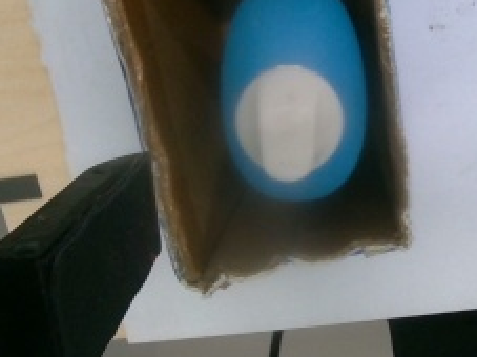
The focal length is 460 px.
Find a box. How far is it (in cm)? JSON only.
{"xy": [164, 3], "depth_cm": 21.3}
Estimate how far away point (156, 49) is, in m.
0.192
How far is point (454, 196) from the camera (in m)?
0.341
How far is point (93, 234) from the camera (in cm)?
7.2
